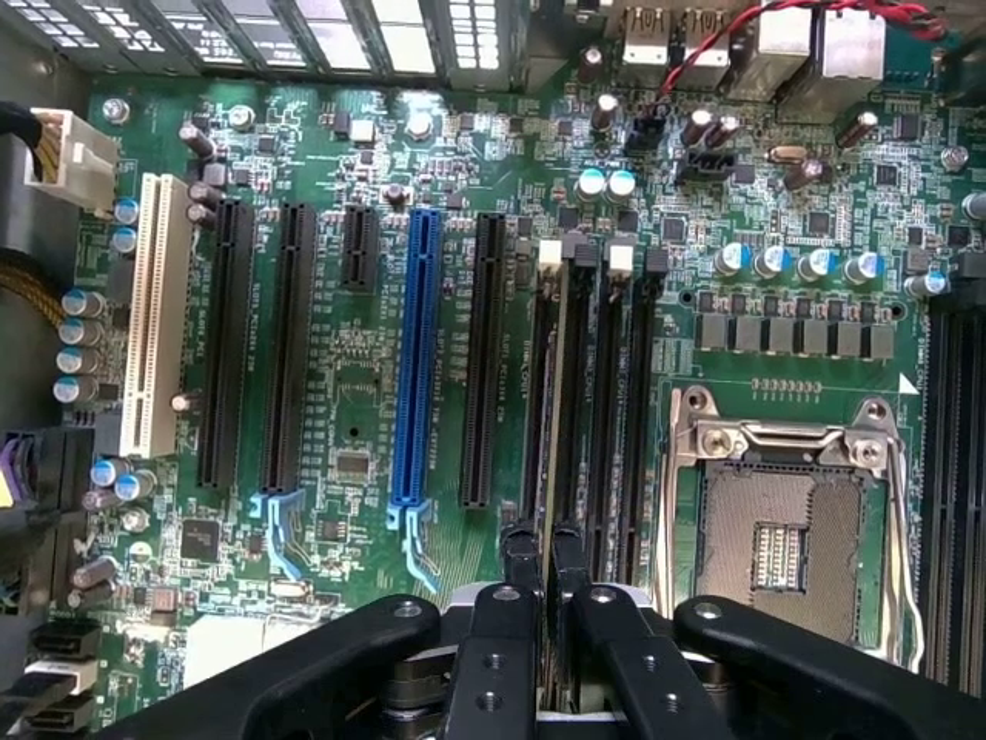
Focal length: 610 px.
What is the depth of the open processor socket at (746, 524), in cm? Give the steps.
Physical size ≈ 7.4 cm
Edge pixels: (660, 519), (906, 534)
Size in the image = √((906 - 660)² + (534 - 519)²) = 246 px
Distance = focal length · physical size / size in the image = 610 · 7.4 / 246 = 18.3 cm
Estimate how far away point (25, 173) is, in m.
0.17
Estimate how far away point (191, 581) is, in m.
0.19
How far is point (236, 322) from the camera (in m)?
0.19
